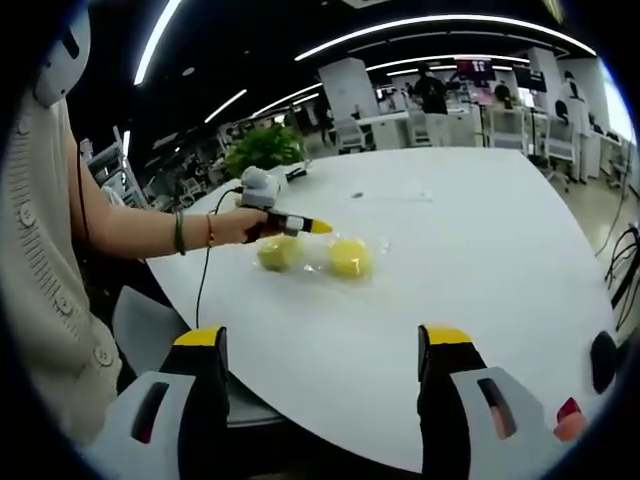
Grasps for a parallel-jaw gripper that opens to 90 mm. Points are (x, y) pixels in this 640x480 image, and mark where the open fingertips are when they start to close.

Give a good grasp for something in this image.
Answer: [[329, 266], [373, 257]]

